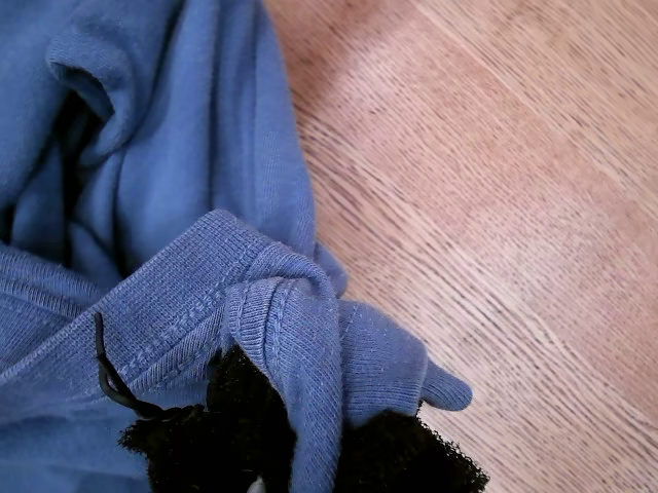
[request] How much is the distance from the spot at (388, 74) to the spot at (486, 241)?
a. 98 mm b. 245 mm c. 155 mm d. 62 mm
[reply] a. 98 mm
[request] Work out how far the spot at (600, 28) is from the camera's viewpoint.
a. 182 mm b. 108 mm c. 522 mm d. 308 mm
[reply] a. 182 mm
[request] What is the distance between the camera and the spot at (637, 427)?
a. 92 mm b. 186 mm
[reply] b. 186 mm
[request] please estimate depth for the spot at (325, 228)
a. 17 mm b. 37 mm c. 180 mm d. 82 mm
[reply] c. 180 mm
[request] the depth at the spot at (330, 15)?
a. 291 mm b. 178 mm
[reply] b. 178 mm
